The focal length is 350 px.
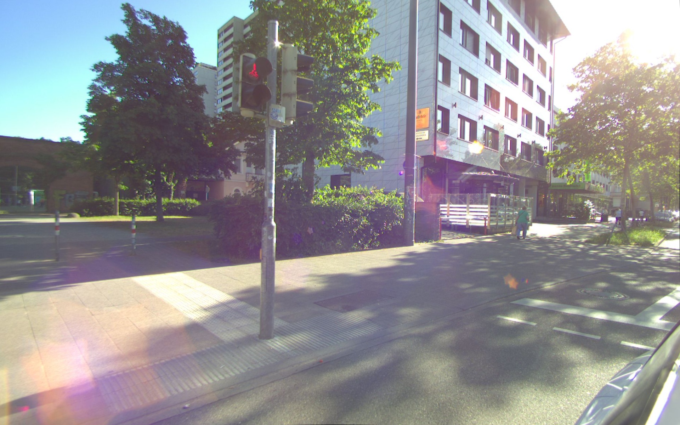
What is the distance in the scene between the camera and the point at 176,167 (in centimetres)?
1794

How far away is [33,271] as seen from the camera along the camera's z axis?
646 centimetres

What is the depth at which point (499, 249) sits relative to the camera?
39.6 feet

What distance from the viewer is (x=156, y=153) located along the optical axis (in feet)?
54.9

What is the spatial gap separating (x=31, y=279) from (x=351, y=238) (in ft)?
25.8

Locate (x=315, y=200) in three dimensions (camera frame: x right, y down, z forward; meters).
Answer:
(-0.61, -0.22, 10.40)

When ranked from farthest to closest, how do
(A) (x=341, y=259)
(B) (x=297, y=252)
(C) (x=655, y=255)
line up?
(C) (x=655, y=255), (B) (x=297, y=252), (A) (x=341, y=259)

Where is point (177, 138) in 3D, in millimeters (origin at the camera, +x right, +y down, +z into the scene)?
(-8022, -3413, 17844)

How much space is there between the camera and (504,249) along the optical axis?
1204cm

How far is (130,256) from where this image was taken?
319 inches

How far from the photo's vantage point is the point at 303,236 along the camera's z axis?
396 inches

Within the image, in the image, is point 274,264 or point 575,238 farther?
point 575,238

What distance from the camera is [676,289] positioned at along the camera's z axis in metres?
6.56

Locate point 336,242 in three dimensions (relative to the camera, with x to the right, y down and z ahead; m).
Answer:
(0.03, 0.98, 10.71)

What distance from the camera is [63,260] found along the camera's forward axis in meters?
7.47

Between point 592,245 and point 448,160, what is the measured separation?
1218cm

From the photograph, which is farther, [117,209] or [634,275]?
[117,209]

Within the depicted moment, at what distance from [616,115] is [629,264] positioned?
37.8 ft

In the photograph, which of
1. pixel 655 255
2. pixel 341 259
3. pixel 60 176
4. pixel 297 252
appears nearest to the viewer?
pixel 341 259

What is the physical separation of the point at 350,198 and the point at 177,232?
6.44 m

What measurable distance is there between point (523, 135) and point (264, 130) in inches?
1138

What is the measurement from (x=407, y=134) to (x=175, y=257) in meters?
8.66

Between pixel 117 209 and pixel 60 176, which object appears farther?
pixel 60 176
